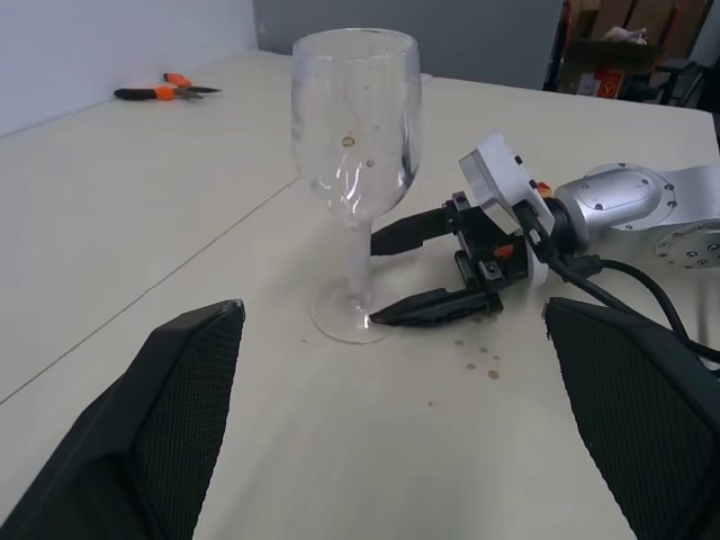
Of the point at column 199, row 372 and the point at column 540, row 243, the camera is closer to the point at column 199, row 372.
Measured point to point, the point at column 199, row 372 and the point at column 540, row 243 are 22.1 cm apart.
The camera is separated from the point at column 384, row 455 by 23.2 cm.
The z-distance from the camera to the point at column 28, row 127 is 55.5 cm.
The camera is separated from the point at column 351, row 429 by 24.4 cm.
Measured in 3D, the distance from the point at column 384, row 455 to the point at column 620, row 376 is 17.7 cm.
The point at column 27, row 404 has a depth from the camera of 25.4 cm.
